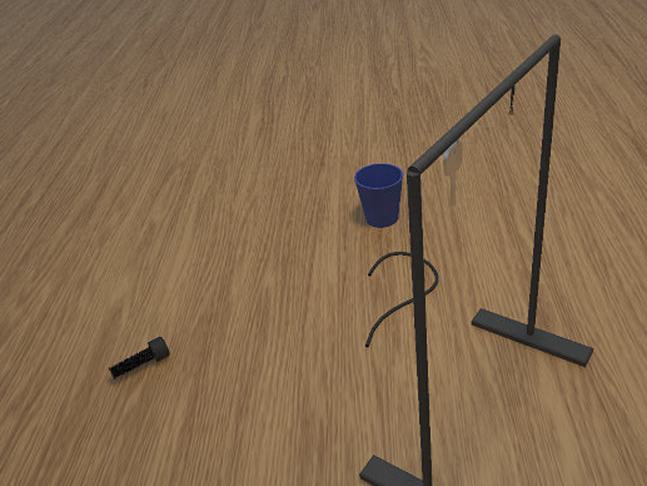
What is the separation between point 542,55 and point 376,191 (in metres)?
0.493

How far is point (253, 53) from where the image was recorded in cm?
190.1

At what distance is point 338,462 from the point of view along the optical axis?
791 millimetres

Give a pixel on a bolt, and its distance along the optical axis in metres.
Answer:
[142,357], 0.942 metres

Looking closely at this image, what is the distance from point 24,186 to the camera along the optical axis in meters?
1.421

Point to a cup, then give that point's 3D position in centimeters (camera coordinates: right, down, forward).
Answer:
(379,199), at (9.4, -7.2, 110.8)

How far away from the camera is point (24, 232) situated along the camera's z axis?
127.5 cm

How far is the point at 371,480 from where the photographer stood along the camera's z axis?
2.478 feet

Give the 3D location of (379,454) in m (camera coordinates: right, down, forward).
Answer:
(0.066, 0.247, 0.793)

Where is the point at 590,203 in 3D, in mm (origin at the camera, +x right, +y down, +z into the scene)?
(459, -68, 1139)

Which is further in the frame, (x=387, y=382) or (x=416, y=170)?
(x=387, y=382)

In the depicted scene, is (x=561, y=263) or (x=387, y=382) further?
(x=561, y=263)

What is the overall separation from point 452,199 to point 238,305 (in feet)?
1.795

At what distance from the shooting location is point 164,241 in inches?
47.16

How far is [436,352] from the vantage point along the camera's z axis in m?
0.909

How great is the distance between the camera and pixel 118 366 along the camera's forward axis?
3.056 ft

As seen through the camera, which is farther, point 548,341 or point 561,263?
point 561,263

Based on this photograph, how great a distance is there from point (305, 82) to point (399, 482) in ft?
3.840

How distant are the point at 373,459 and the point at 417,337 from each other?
0.255 metres

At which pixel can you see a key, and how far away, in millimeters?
[452, 165], 541 millimeters
